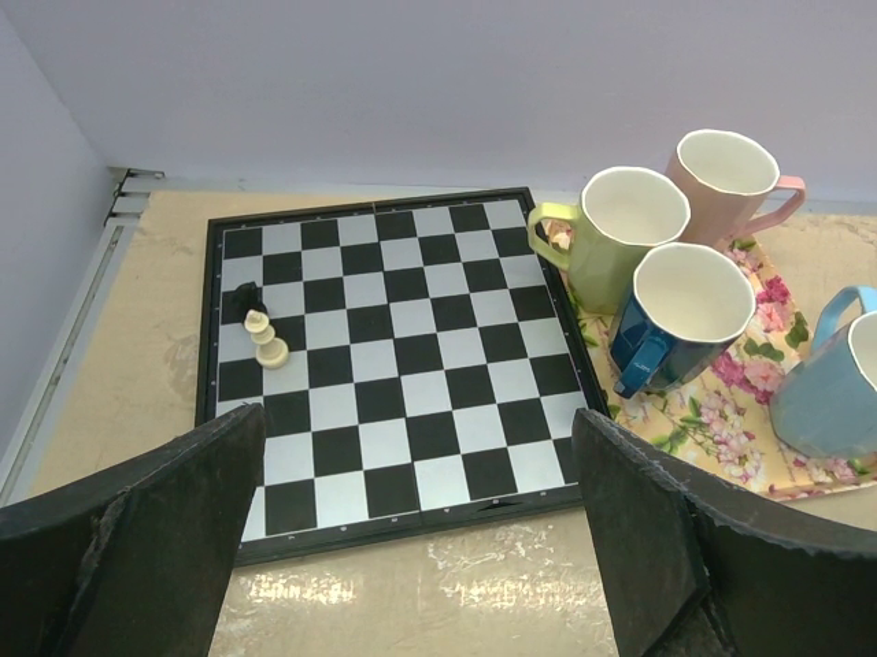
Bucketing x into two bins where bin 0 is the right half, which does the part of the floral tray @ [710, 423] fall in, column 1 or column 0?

column 0

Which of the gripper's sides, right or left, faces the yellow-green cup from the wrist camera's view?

right

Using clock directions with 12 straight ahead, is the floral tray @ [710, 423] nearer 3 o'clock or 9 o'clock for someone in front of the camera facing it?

9 o'clock

